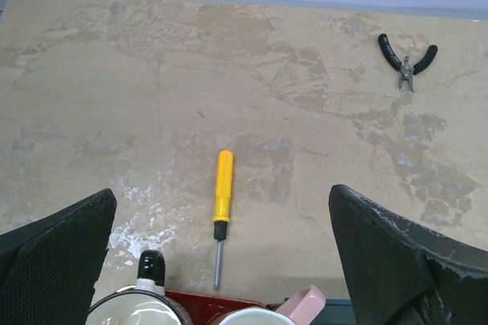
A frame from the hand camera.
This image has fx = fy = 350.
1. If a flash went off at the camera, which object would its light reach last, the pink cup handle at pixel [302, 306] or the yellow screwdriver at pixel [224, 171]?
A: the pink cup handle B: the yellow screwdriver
B
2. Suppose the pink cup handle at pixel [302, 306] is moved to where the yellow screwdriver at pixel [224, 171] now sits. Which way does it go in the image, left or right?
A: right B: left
B
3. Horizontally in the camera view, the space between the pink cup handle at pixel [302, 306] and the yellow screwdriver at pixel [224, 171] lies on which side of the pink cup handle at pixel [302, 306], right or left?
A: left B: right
A
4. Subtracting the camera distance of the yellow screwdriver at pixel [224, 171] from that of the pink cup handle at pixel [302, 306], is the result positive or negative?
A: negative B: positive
A
